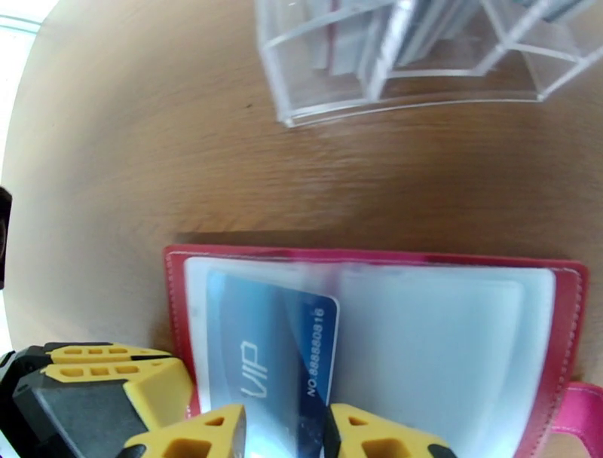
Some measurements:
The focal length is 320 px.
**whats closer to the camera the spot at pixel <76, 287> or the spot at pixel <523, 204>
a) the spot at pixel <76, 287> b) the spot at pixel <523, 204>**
b

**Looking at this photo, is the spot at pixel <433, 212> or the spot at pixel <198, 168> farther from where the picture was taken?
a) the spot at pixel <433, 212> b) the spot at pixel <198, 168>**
b

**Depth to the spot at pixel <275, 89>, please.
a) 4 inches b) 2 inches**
a

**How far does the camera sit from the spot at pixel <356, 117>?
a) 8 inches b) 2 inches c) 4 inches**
c

